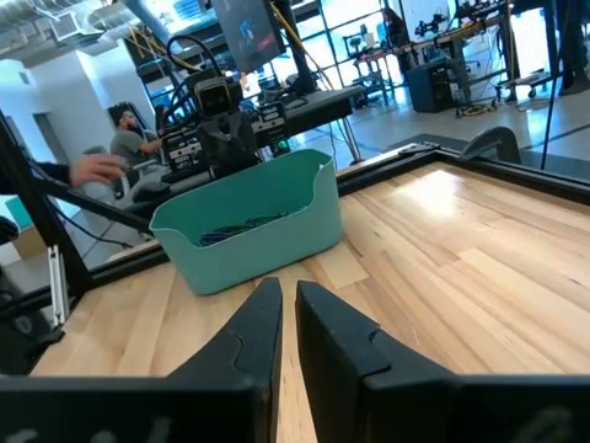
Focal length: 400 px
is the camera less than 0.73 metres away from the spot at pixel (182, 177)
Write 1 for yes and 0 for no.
0
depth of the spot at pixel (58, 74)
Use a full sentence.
The z-distance from the camera to the spot at pixel (58, 74) is 5.024 metres.
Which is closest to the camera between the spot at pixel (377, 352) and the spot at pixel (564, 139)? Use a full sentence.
Checking the spot at pixel (377, 352) against the spot at pixel (564, 139), the one with less depth is the spot at pixel (377, 352).
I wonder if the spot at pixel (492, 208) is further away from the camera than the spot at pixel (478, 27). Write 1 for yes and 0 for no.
0
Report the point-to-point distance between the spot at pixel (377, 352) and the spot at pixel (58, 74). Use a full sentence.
The 3D distance between the spot at pixel (377, 352) and the spot at pixel (58, 74) comes to 6.230 metres.
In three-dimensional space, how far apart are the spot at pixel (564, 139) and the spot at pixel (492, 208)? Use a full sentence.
distance from the spot at pixel (564, 139) to the spot at pixel (492, 208) is roughly 3.101 metres
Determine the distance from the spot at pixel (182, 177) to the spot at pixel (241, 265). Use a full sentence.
The Euclidean distance from the spot at pixel (182, 177) to the spot at pixel (241, 265) measures 0.673 metres.
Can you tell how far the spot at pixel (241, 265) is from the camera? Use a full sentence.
The spot at pixel (241, 265) is at a depth of 0.542 metres.
